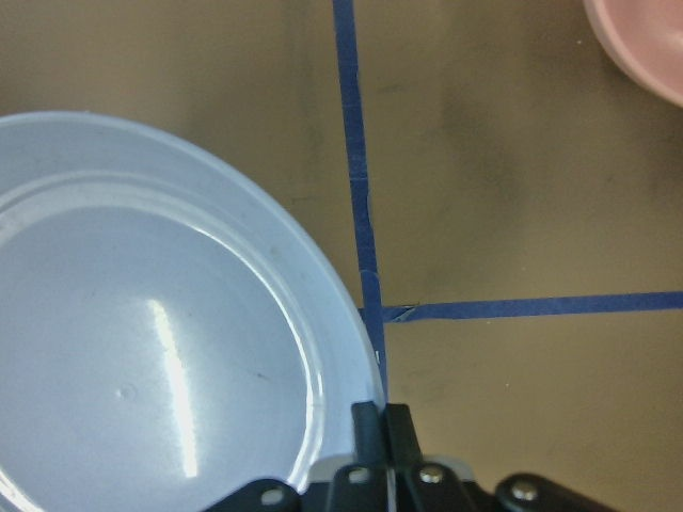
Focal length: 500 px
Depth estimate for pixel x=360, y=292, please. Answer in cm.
27.4 cm

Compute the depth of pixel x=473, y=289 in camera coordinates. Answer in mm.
264 mm

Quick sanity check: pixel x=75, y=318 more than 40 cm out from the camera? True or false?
false

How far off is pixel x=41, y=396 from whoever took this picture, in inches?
7.4 in

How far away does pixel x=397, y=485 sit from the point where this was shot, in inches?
5.0 in

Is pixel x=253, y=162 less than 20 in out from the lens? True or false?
true

